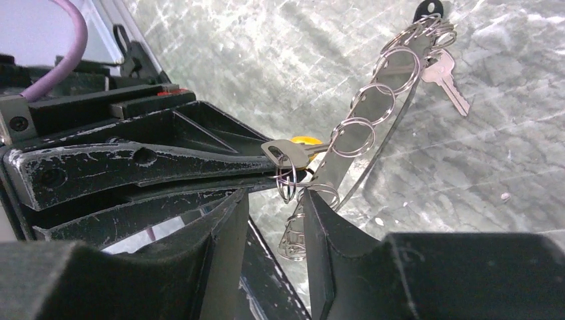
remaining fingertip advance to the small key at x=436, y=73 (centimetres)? approx. 10.8 centimetres
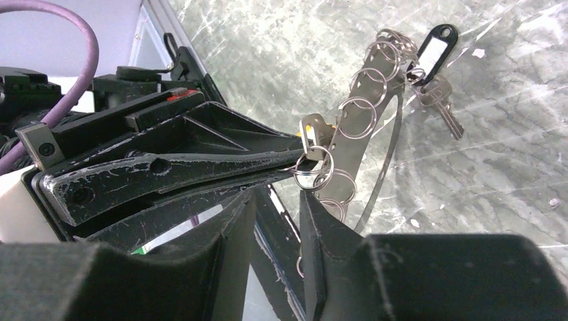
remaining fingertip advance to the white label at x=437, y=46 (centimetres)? approx. 12.8 centimetres
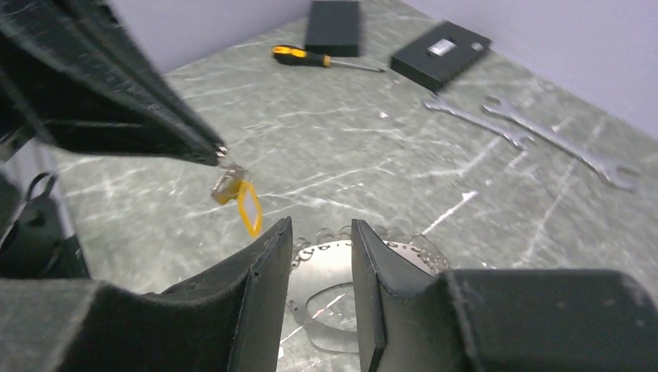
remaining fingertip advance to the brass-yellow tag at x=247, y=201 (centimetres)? approx. 3.9 centimetres
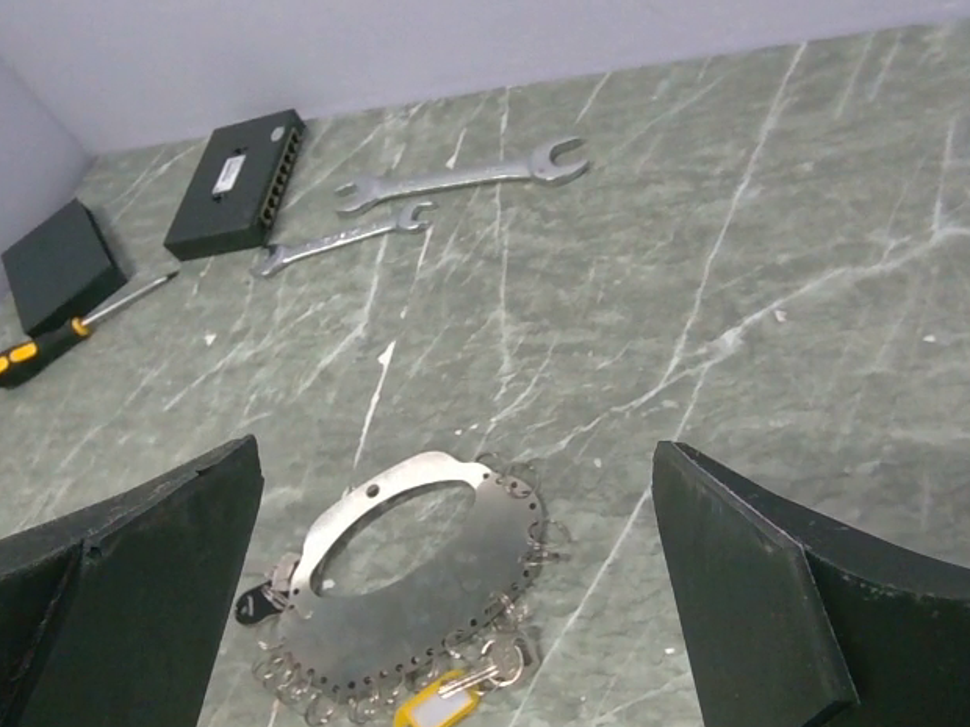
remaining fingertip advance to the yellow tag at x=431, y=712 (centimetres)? approx. 0.9 centimetres
